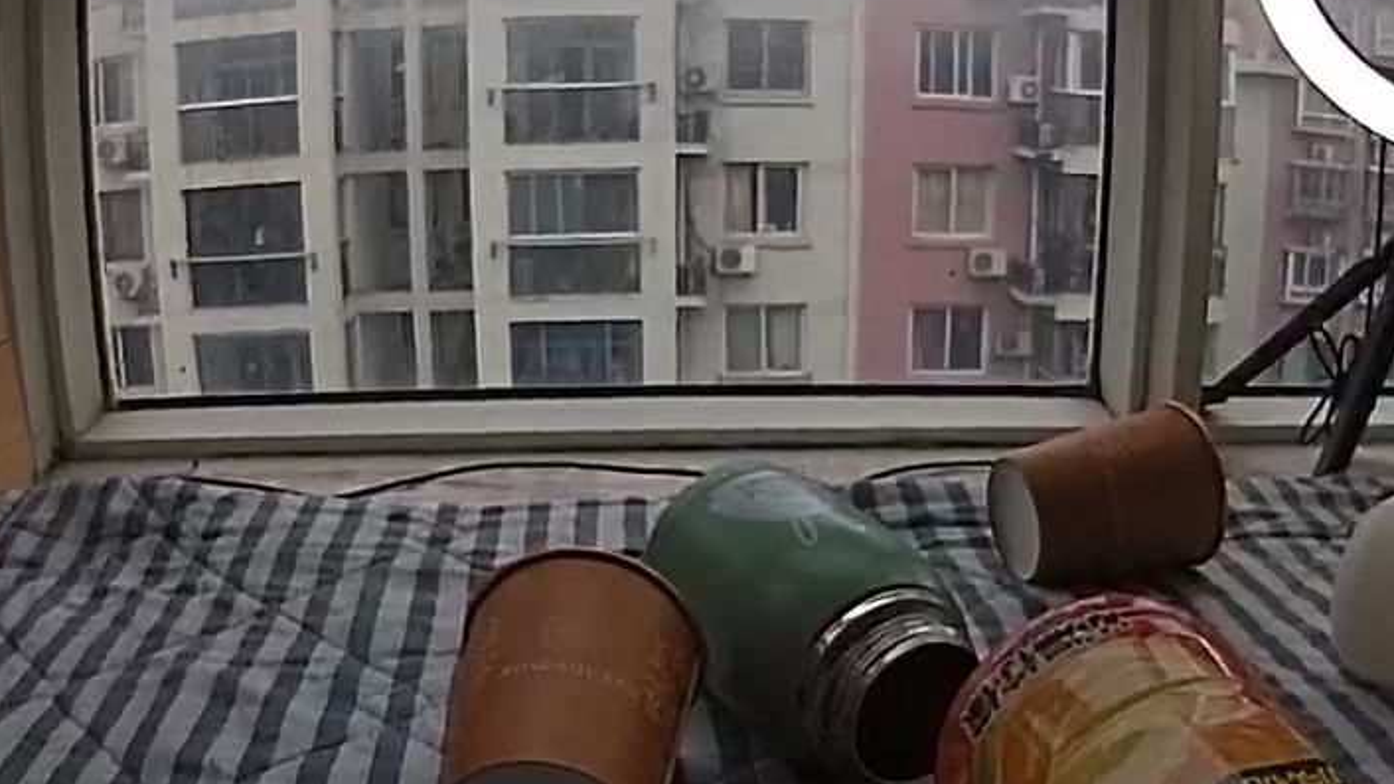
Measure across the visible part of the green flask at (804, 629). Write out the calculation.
Real span ~ 7.4 cm
Endpoints: (742, 723), (877, 521)
Apparent span = sqrt((877 - 742)**2 + (723 - 521)**2) = 243 px
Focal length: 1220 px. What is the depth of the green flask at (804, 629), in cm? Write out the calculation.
Depth = focal length * real span / apparent span = 1220 * 7.4 / 243 = 37.2 cm
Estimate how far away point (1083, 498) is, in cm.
47.9
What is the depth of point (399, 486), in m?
0.653
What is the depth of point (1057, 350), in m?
0.769
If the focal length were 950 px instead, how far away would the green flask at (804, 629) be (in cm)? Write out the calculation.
Depth = focal length * real span / apparent span = 950 * 7.4 / 243 = 28.9 cm
